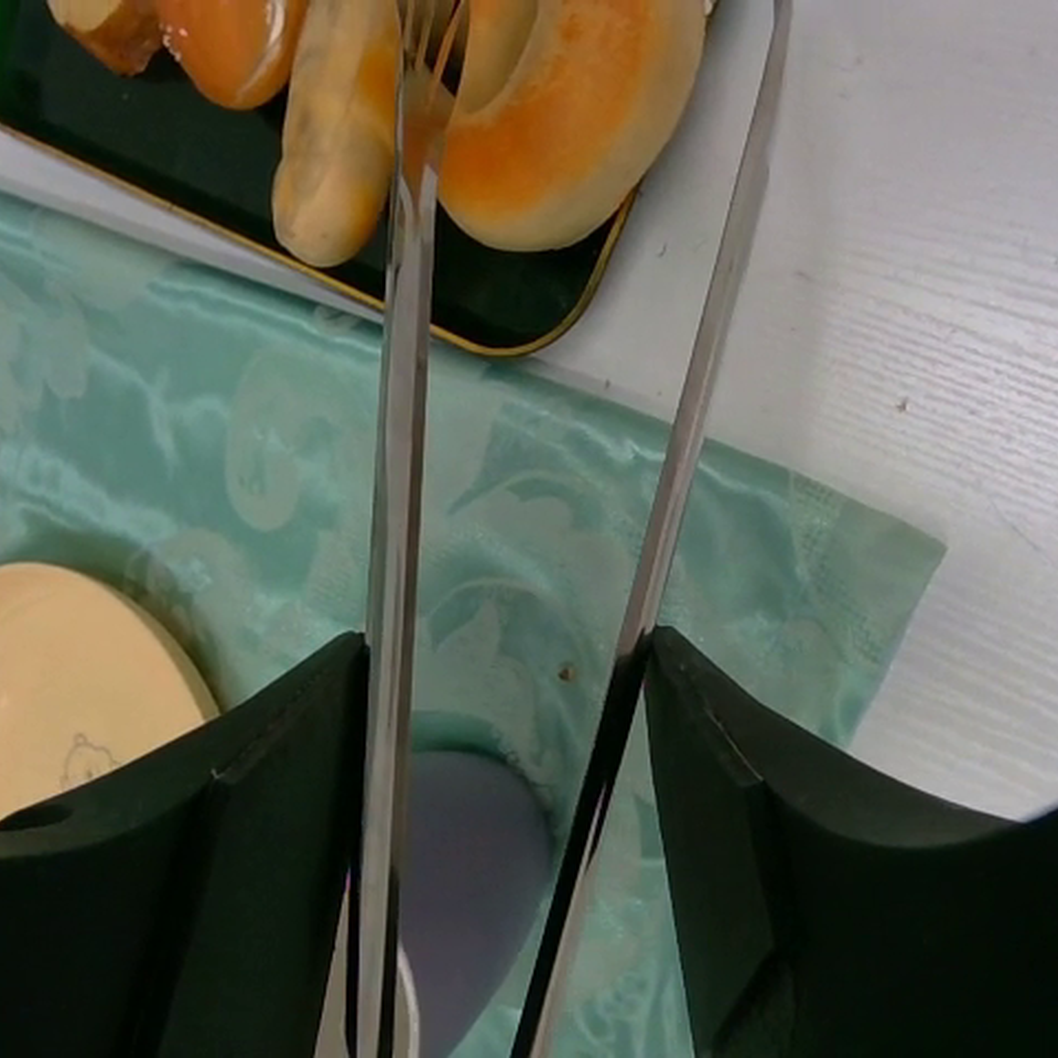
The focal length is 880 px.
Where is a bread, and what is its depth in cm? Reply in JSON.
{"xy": [552, 148], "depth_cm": 22.0}
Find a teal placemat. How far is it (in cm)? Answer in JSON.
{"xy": [162, 430], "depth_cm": 34.6}
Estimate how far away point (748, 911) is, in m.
0.070
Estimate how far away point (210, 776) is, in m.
0.085
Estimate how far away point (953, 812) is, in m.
0.075
